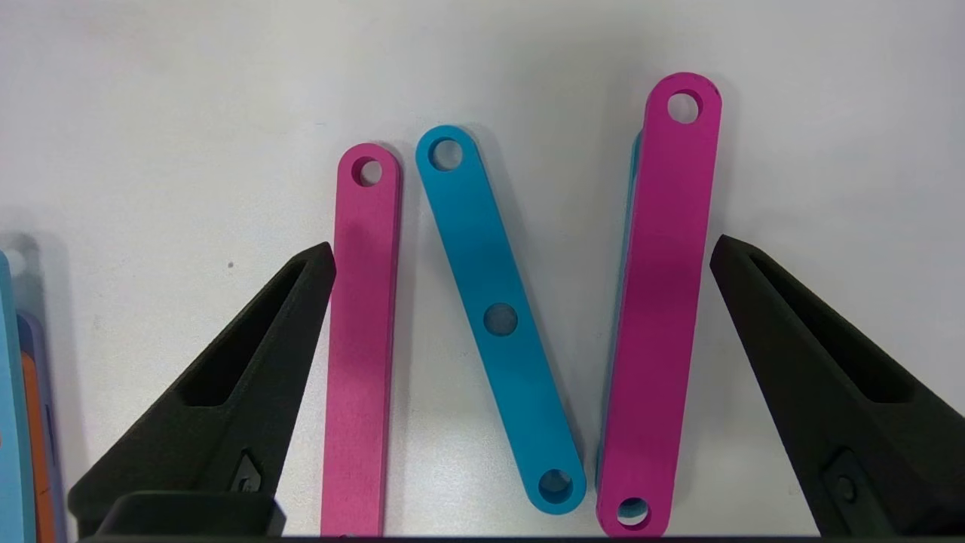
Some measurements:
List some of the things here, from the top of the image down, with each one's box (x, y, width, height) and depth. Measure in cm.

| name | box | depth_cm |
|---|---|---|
| magenta plastic strip | [596, 73, 125, 463] | 13.3 |
| blue plastic strip | [416, 126, 170, 388] | 14.2 |
| magenta plastic strip | [320, 143, 82, 393] | 14.3 |
| blue plastic strip | [17, 311, 50, 232] | 15.4 |
| orange plastic strip | [21, 352, 35, 191] | 15.2 |

